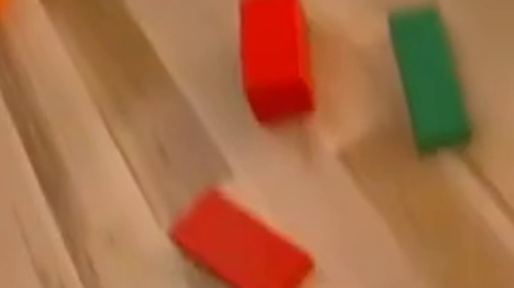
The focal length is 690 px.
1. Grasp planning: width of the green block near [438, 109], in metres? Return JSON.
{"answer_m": 0.024}
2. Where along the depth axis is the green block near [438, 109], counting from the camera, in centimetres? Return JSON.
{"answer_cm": 30.7}
